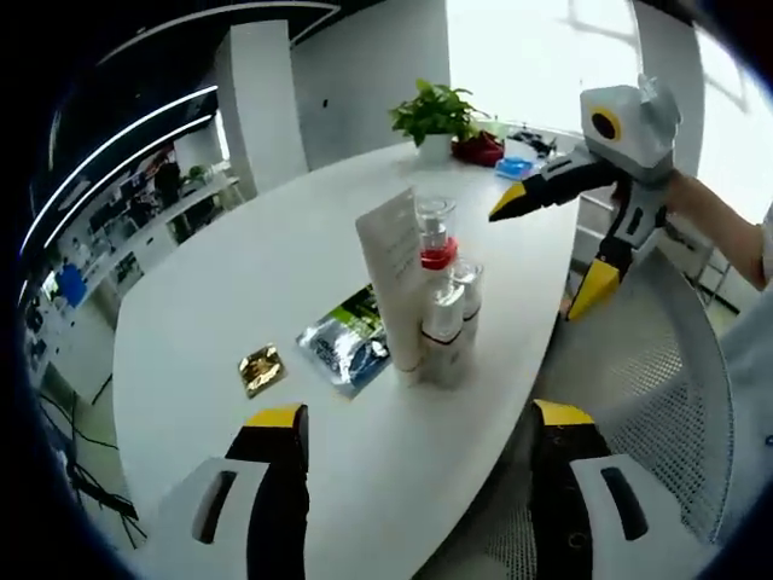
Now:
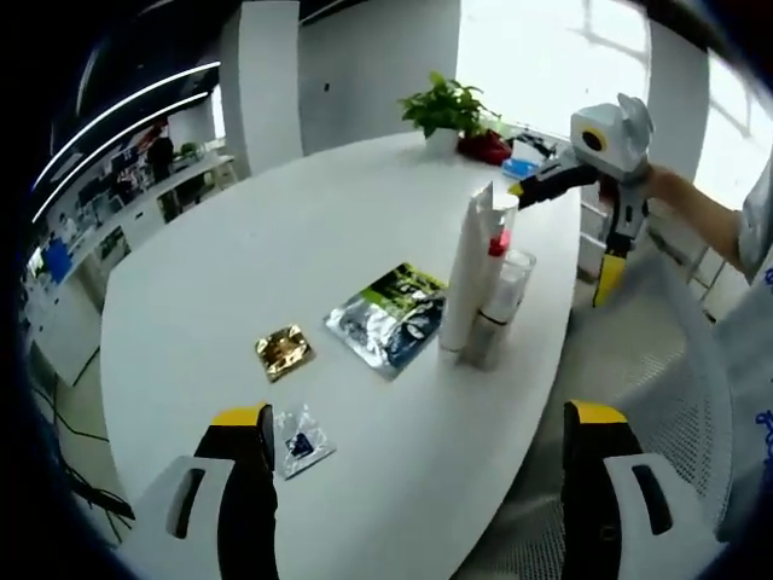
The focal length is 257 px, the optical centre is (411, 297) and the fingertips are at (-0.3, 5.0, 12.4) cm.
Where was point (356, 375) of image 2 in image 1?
[321, 392]
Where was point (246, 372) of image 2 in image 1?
[229, 389]
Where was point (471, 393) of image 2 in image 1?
[433, 411]
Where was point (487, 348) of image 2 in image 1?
[440, 367]
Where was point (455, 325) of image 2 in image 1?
[400, 345]
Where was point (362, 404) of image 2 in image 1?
[324, 420]
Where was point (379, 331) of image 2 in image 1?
[344, 350]
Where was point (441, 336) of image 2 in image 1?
[391, 355]
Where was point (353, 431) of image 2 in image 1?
[318, 446]
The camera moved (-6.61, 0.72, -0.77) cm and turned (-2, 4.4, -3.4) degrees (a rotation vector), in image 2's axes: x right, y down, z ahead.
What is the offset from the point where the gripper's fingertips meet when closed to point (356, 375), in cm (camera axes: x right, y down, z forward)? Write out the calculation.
In image 1: (321, 392)
Lens distortion: too large to triangulate
Estimated depth ~ 25.5 cm
Right of the camera ~ -5.7 cm
Down from the camera ~ 8.1 cm
Offset = (right, down, depth) - fingertips = (-5.7, 8.1, 25.5) - (-0.3, 5.0, 12.4) = (-5.4, 3.1, 13.1) cm
Between the fingers? no
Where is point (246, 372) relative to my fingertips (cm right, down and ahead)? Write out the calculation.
In image 1: (229, 389)
Lens distortion: too large to triangulate
Estimated depth ~ 24.4 cm
Right of the camera ~ -19.1 cm
Down from the camera ~ 8.7 cm
Offset = (right, down, depth) - fingertips = (-19.1, 8.7, 24.4) - (-0.3, 5.0, 12.4) = (-18.8, 3.7, 12.0) cm
Between the fingers? no
